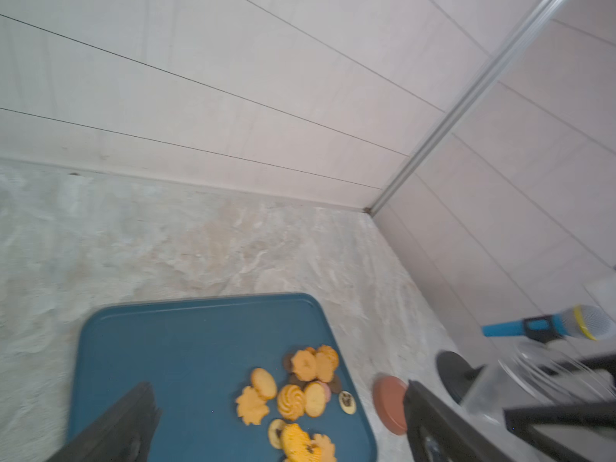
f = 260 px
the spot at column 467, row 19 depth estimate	57.6 centimetres
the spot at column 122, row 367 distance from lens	27.7 centimetres
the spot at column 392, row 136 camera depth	73.4 centimetres
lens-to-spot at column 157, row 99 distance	42.6 centimetres
